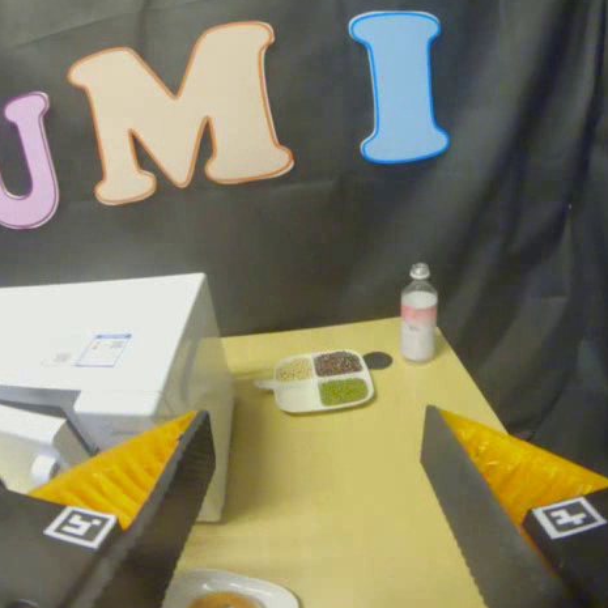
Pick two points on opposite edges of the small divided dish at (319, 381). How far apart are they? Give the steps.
Real size ≈ 16.4 cm
Edges: (270, 389), (369, 374)
Size in pixels = √((369 - 270)² + (389 - 374)²) = 100 px
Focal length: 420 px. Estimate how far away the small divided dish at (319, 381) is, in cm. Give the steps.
Distance from the camera = focal length · real size / size in pixels = 420 · 16.4 / 100 = 68.9 cm
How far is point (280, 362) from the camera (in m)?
0.718
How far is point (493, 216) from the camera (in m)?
0.741
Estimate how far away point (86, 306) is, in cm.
48.0
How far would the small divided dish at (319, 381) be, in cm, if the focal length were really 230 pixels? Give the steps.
Distance from the camera = focal length · real size / size in pixels = 230 · 16.4 / 100 = 37.7 cm
